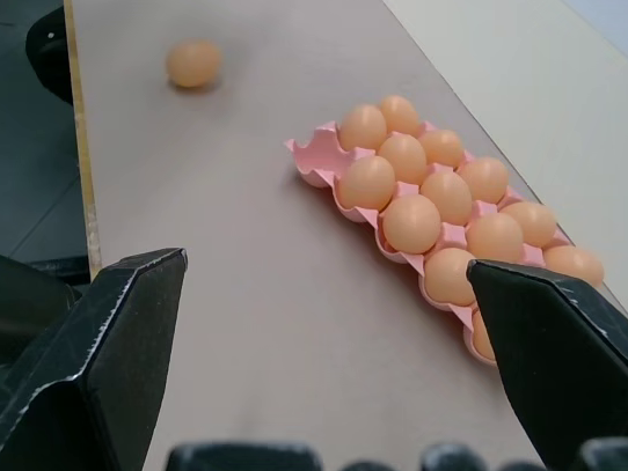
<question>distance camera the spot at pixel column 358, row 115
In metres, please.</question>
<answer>Its depth is about 0.373 metres.</answer>
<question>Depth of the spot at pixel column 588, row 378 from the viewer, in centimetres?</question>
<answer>6.6 centimetres, roughly.</answer>
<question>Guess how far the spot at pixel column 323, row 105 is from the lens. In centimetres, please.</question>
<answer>Maybe 43.6 centimetres.</answer>
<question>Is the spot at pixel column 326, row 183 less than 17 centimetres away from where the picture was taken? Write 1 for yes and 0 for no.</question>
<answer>0</answer>
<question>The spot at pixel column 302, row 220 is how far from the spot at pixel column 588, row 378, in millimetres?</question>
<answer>About 282 millimetres.</answer>
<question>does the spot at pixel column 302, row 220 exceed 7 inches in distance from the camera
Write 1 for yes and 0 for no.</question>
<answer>1</answer>
